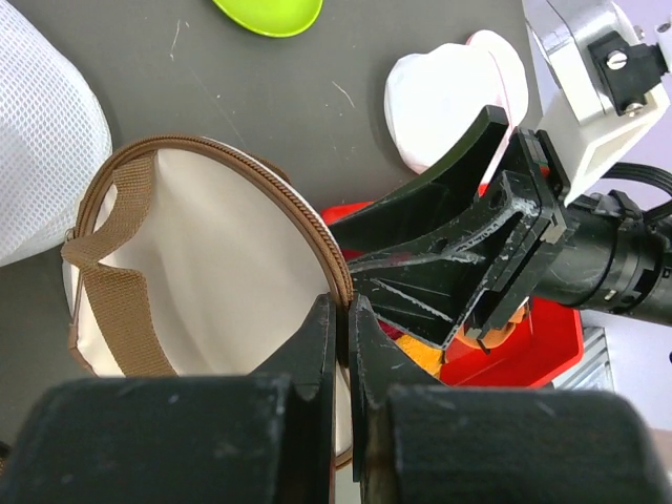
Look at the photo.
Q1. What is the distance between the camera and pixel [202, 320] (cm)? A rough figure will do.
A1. 16 cm.

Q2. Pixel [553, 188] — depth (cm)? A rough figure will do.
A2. 17 cm.

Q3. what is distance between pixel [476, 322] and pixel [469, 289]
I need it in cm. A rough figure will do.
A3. 3 cm.

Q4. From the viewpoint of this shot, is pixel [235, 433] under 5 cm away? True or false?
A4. True.

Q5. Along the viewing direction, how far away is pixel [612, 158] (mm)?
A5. 156 mm.

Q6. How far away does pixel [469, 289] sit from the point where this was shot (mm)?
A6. 193 mm.

